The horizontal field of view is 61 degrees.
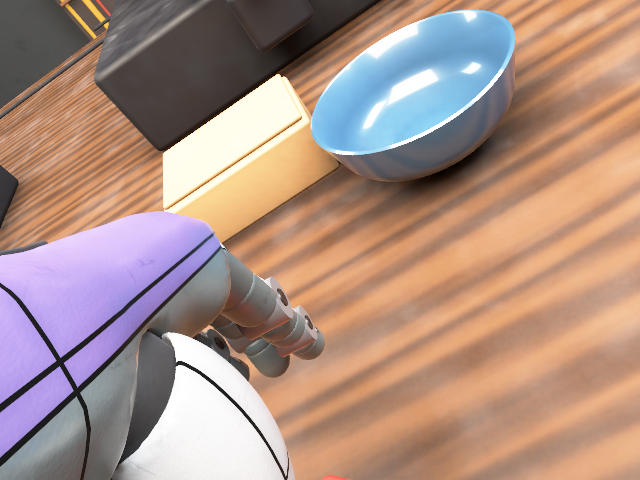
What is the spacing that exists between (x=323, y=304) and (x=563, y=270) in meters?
0.125

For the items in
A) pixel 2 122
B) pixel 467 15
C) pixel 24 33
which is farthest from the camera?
pixel 24 33

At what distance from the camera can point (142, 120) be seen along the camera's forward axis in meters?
0.547

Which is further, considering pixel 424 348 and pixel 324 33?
pixel 324 33

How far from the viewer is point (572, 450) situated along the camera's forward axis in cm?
19.0

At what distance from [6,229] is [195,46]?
360 millimetres

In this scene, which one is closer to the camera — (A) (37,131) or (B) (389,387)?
(B) (389,387)

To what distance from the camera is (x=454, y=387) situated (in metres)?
0.229

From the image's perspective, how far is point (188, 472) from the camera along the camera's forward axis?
8.3cm

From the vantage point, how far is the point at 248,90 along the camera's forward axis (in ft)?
1.824

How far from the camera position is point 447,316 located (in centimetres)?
25.4

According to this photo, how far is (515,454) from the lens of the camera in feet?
0.654

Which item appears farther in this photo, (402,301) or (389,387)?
(402,301)

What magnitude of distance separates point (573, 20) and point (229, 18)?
302 millimetres

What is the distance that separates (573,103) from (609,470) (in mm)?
201

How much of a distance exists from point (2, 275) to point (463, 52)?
0.330 meters

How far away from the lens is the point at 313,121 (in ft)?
1.107

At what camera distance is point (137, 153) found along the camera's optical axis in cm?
61.5

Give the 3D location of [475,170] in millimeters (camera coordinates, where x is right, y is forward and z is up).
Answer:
(88, 309, 40)

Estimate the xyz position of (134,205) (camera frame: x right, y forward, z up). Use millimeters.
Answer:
(-179, 524, 33)

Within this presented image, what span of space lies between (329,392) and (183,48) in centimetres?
38.5

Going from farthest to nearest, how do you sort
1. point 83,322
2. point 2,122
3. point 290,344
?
point 2,122, point 290,344, point 83,322

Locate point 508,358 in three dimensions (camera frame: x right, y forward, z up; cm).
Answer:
(7.8, 22.5, -4.9)
